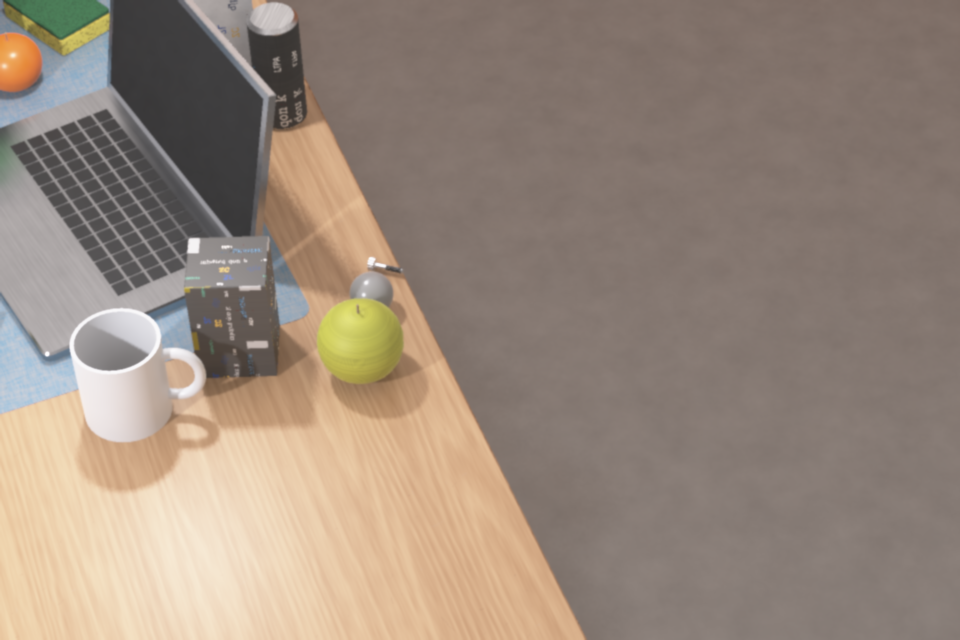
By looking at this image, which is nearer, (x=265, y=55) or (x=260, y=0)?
(x=265, y=55)

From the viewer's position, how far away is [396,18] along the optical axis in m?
3.838

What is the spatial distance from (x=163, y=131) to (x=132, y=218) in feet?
0.350

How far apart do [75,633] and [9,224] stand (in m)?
0.515

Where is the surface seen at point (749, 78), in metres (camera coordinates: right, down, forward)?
(0.462, -0.414, 3.704)

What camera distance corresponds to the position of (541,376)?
3.226 meters

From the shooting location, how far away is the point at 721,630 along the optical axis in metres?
2.896

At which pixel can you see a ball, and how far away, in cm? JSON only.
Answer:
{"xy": [372, 288], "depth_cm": 206.7}

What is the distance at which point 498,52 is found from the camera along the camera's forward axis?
376.6 centimetres

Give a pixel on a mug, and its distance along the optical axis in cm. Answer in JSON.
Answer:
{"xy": [134, 389], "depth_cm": 194.4}

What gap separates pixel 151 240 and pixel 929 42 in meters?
1.993

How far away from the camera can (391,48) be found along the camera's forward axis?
3779 mm

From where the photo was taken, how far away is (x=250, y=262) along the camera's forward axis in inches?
77.90

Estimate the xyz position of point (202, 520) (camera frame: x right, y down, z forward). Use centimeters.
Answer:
(-24.7, 17.8, 192.3)

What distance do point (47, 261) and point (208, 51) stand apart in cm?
26.7

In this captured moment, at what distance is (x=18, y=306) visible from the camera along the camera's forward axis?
2.098 metres

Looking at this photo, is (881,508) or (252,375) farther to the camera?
(881,508)

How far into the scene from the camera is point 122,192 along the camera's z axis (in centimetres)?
220.9

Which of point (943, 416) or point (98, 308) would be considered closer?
point (98, 308)
